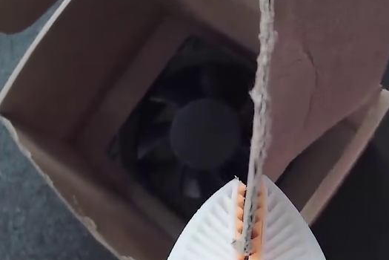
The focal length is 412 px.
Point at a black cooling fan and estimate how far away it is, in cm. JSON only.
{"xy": [199, 133], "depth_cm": 24.3}
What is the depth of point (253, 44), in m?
0.246
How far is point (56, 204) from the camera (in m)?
0.269
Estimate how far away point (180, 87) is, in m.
0.258
